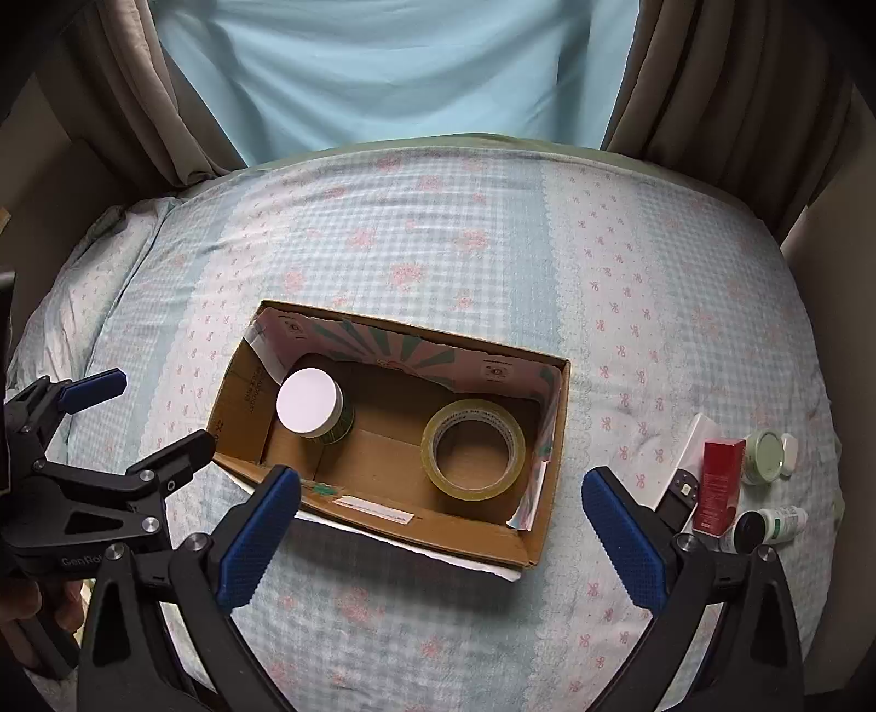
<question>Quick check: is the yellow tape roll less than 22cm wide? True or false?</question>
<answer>true</answer>
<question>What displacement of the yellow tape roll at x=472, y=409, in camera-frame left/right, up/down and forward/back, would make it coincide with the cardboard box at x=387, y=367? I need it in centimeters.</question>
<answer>left: 8.9cm, up: 4.1cm, forward: 5.3cm</answer>
